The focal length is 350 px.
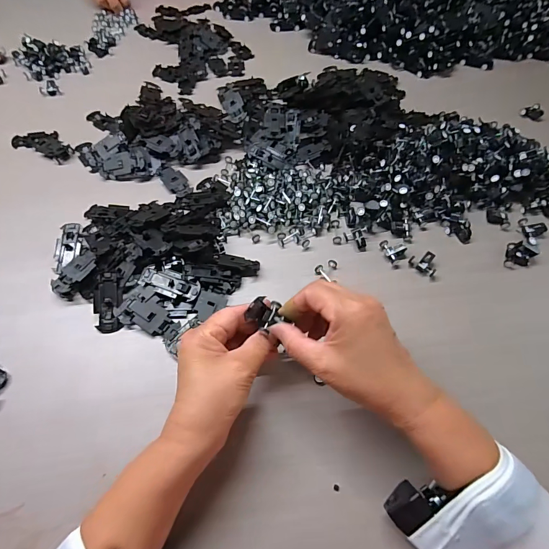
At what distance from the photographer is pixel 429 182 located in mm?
454

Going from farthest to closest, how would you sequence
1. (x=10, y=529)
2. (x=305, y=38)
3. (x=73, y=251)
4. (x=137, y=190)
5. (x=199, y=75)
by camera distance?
(x=305, y=38) → (x=199, y=75) → (x=137, y=190) → (x=73, y=251) → (x=10, y=529)

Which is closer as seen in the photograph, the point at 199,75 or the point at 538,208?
the point at 538,208

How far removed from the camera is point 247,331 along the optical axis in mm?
320

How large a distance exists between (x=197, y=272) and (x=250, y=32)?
1.899 ft

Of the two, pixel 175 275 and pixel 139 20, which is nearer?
pixel 175 275

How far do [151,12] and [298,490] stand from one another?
89.6 cm

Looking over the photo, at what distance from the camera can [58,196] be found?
46.1 cm

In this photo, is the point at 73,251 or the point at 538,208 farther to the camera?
the point at 538,208

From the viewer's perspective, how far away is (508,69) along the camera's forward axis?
2.156 ft

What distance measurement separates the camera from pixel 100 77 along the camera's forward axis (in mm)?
610

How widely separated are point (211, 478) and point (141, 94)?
1.834ft

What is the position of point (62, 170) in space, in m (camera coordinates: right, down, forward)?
(-0.301, -0.148, 0.491)

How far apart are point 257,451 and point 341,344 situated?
0.445 ft

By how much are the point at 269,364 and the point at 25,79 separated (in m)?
0.65

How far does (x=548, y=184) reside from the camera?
1.555ft

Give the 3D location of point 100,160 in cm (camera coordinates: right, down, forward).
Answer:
(-24.4, -15.9, 48.5)

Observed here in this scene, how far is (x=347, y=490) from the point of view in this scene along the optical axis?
296mm

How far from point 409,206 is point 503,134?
0.17 metres

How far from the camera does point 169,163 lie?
19.43 inches

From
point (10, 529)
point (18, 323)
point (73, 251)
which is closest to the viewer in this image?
point (10, 529)

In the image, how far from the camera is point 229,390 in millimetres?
262

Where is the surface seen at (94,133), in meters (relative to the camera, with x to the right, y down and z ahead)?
(-0.277, -0.217, 0.534)
